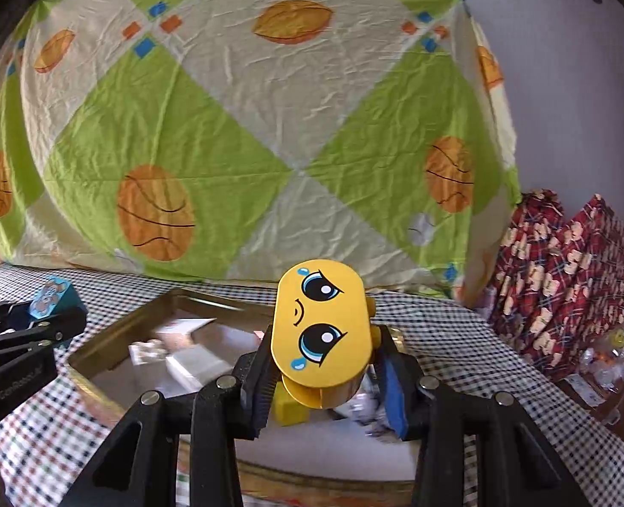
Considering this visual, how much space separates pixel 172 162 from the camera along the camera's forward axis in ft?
1.197

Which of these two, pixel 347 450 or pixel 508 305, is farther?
pixel 508 305

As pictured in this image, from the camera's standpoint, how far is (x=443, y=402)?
0.060 m

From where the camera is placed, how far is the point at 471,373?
10.26 inches

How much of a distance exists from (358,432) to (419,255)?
0.389 metres

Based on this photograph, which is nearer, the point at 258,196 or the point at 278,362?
the point at 278,362

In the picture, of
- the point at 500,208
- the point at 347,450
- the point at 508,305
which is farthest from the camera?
the point at 500,208

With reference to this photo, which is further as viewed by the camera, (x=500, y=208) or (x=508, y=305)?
(x=500, y=208)

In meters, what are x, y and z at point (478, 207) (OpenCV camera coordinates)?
(0.391, -0.114, 0.524)

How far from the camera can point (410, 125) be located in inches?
16.87

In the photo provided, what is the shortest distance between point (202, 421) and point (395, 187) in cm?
46.7

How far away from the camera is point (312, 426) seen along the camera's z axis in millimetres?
185

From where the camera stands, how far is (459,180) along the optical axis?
46.6 centimetres

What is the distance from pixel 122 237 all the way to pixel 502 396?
1.668ft

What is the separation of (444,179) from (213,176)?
0.428 metres

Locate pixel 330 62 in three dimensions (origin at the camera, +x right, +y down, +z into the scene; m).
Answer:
(0.028, -0.340, 0.375)

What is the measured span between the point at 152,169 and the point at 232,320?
0.920 feet

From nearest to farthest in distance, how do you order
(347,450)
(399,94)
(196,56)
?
(347,450) → (196,56) → (399,94)

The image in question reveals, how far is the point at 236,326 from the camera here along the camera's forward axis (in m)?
0.310

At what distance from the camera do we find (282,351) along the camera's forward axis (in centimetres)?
9.1

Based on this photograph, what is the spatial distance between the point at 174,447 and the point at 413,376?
82 mm

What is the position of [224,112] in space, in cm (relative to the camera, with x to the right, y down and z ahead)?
(-14.2, -22.8, 36.4)

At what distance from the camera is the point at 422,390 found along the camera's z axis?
0.067 metres
